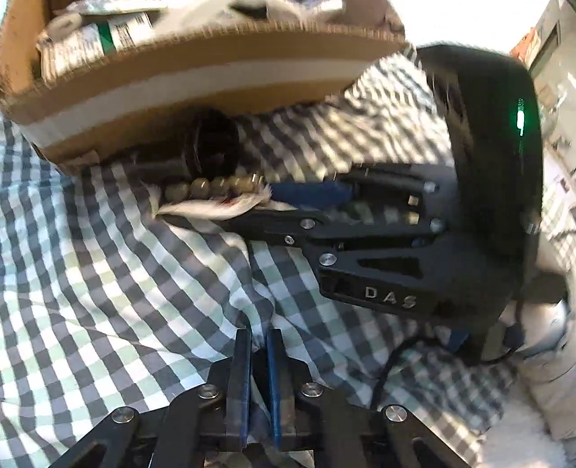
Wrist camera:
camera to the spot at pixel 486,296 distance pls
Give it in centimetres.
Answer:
6.8 cm
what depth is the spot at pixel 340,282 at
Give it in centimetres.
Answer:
10.3 cm
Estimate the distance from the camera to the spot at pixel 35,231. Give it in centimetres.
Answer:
11.9 cm
